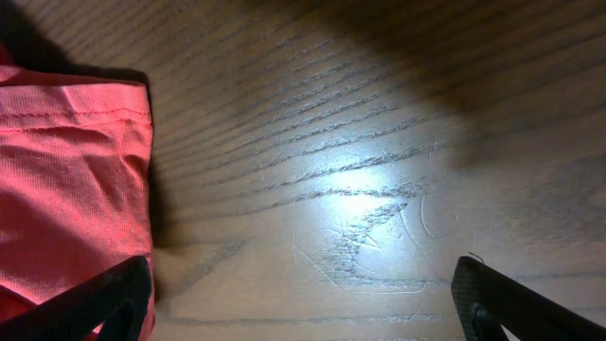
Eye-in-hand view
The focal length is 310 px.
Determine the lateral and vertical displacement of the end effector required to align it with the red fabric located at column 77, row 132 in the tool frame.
left by 97 mm, up by 31 mm

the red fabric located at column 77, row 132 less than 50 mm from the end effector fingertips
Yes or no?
no

